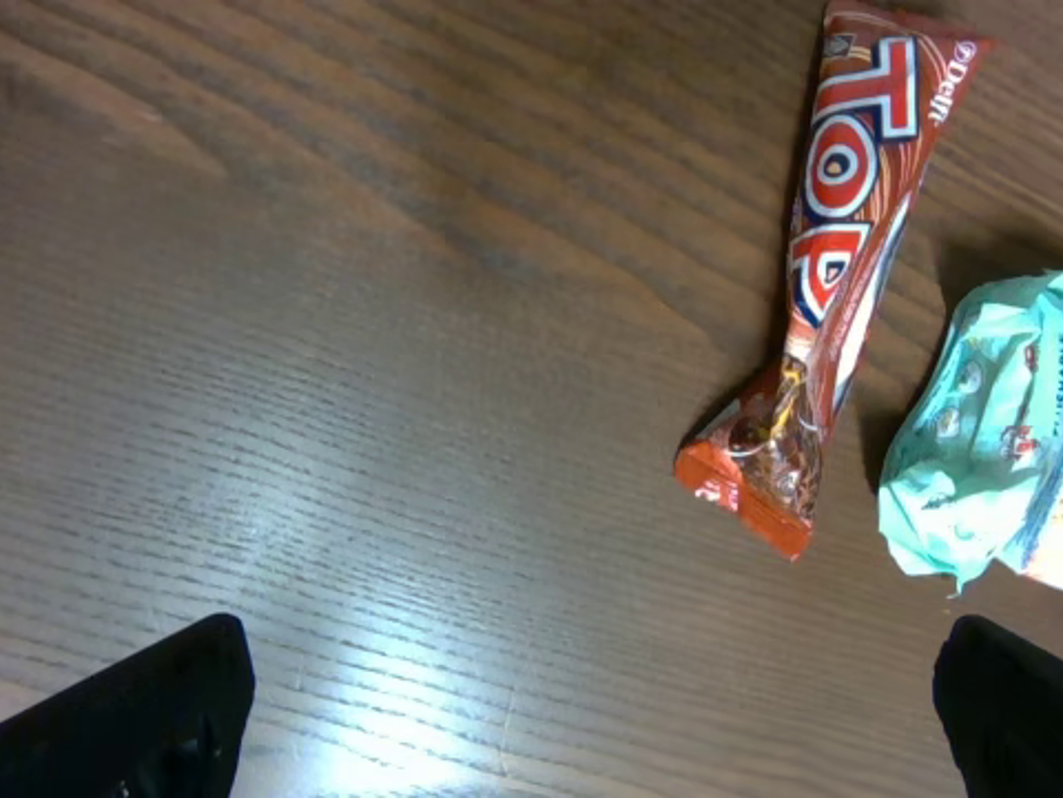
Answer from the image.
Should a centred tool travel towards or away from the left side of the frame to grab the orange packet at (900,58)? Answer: away from
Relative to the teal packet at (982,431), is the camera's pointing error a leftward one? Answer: yes
